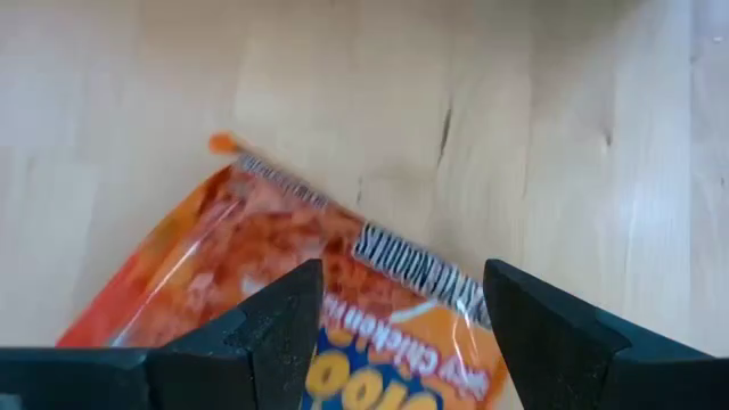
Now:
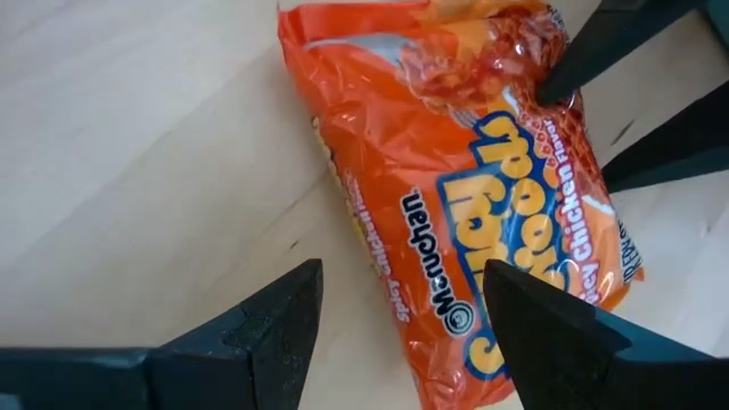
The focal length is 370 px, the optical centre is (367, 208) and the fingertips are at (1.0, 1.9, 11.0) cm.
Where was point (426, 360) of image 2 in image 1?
out of view
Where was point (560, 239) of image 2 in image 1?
[396, 372]
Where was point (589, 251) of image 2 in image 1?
[434, 354]
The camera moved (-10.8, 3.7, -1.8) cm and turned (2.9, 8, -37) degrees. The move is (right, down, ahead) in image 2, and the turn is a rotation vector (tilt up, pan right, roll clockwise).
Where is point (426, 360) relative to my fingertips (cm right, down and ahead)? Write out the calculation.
Match in image 1: out of view, so can't triangulate
Depth by eye ≈ 12.3 cm
Right of the camera = (x - centre x) * depth / focal length = (426 - 367) * 12.3 / 370 = 2.0 cm
Down from the camera = (y - centre y) * depth / focal length = (360 - 208) * 12.3 / 370 = 5.1 cm
Offset = (right, down, depth) - fingertips = (2.0, 5.1, 12.3) - (1.0, 1.9, 11.0) = (1.0, 3.2, 1.3) cm
Is that point where the fingertips would close? no
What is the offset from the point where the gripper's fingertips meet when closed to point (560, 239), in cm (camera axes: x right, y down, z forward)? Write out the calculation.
Match in image 1: (396, 372)
Lens distortion: small
With the camera's turn undone = (396, 372) rotated by (-2.9, -8, 37) degrees = (233, 364)
Disparity in x = 233 - 560 = -327 px
Pixels from centre = 233 - 367 = -134 px
Depth = (focal length * move right - pixels from centre * move ahead) / disparity = (370 * (-10.8) - (-134) * (-1.8)) / (-327) = (-3996 - 241.2) / (-327) = -4237.2 / (-327) = 13.0 cm
Right of the camera = (x - centre x) * depth / focal length = (560 - 367) * 13.0 / 370 = 6.8 cm
Down from the camera = (y - centre y) * depth / focal length = (239 - 208) * 13.0 / 370 = 1.1 cm
Offset = (right, down, depth) - fingertips = (6.8, 1.1, 13.0) - (1.0, 1.9, 11.0) = (5.8, -0.8, 2.0) cm
Is that point where the fingertips would close? no
